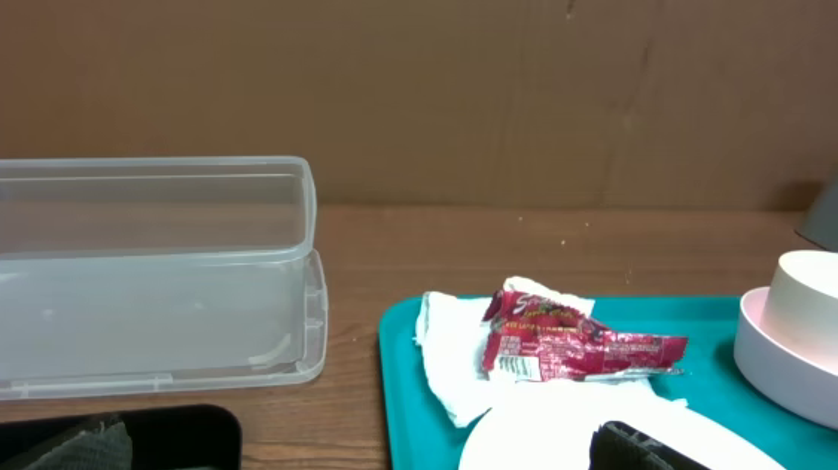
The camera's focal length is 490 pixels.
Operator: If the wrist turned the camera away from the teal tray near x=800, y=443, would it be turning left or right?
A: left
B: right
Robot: A
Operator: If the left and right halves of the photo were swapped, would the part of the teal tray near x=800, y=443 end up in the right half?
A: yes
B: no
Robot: B
